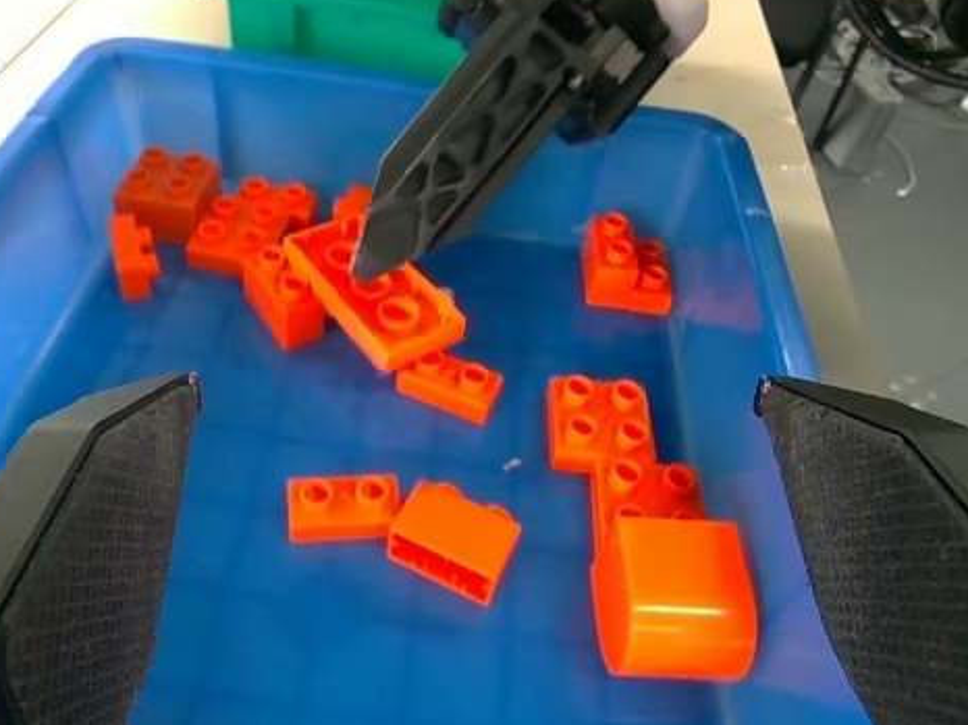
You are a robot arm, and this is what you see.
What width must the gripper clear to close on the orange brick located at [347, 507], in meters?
0.017 meters
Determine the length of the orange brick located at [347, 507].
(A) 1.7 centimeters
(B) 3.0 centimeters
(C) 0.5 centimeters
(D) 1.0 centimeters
B
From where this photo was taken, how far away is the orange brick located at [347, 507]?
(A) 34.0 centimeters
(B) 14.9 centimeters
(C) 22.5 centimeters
C
